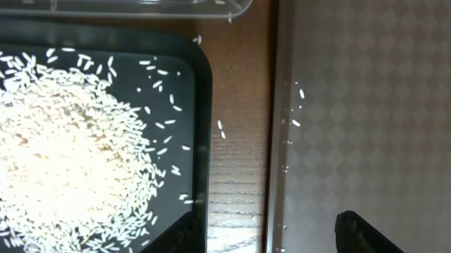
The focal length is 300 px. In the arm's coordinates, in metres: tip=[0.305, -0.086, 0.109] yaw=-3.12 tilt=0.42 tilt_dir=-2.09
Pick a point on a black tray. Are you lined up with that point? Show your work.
Black tray: at (14, 36)
Where the gripper would land: (228, 152)
Offset right in the picture ≈ -0.126 m
Offset up in the picture ≈ 0.075 m
Picture right, in the arm's axes = (cos(yaw), sin(yaw)) = (cos(-3.12), sin(-3.12)) = (-1.000, -0.022)
Picture up, in the arm's axes = (-sin(yaw), cos(yaw)) = (0.022, -1.000)
Move = offset right × picture right + offset up × picture up = -0.126 × (-1.000, -0.022) + 0.075 × (0.022, -1.000) = (0.128, -0.072) m
New position = tip + move = (0.305, -0.086) + (0.128, -0.072) = (0.433, -0.158) m
Distance to move = √(0.128² + (-0.072)²) = 0.147 m
Lined up (within 0.02 m)? 0.147 ≥ 0.02, so no
